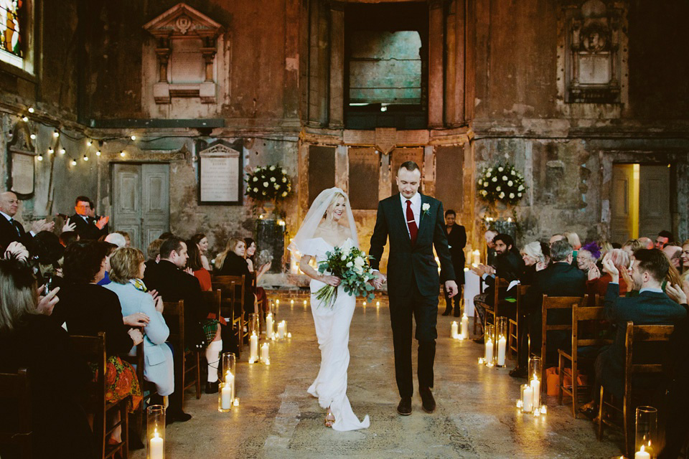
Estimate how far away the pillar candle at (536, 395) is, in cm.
474.2
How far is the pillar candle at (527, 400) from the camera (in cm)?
475.4
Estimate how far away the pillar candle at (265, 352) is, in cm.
635.9
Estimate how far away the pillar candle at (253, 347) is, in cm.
639.1
